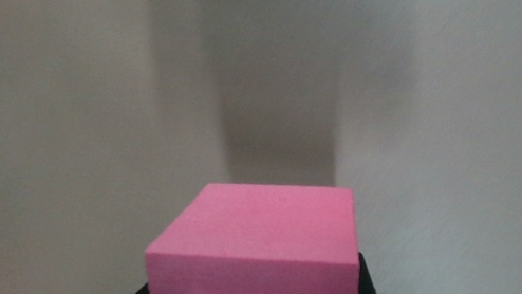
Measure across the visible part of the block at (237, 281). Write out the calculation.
True size ≈ 5.9 cm
Endpoints: (149, 281), (357, 281)
Size in pixels = 357 - 149 = 208 px
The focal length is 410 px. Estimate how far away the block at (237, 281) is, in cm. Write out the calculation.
Depth = focal length * true size / size in pixels = 410 * 5.9 / 208 = 11.6 cm
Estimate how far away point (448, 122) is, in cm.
22.3
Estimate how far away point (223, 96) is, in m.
0.242
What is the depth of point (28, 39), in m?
0.259
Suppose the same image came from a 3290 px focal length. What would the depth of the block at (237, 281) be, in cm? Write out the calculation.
Depth = focal length * true size / size in pixels = 3290 * 5.9 / 208 = 93.3 cm
